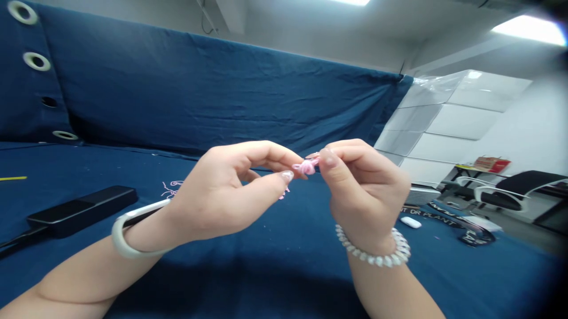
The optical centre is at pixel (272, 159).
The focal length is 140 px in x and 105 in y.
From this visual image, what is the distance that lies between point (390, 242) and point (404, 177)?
0.267ft

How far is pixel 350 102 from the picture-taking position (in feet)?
2.043

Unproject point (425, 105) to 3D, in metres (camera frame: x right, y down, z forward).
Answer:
(0.566, -0.264, 0.517)

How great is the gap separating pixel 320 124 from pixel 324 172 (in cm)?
64.1

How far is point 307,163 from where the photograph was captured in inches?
4.31

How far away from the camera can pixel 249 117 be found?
0.632 metres

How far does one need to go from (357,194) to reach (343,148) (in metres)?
0.045

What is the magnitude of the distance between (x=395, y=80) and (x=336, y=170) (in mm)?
786

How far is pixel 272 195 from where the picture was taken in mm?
80

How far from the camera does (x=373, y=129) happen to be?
697 millimetres

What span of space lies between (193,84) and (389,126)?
0.894 metres

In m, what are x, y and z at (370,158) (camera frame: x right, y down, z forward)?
(0.072, -0.001, 0.102)

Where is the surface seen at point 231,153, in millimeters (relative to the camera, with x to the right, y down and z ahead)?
(-27, -5, 92)

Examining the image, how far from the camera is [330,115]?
0.652 m

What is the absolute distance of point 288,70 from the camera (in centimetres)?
55.5

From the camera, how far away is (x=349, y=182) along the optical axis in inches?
3.94

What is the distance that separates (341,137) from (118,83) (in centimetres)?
104.5

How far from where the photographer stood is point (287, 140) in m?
0.699
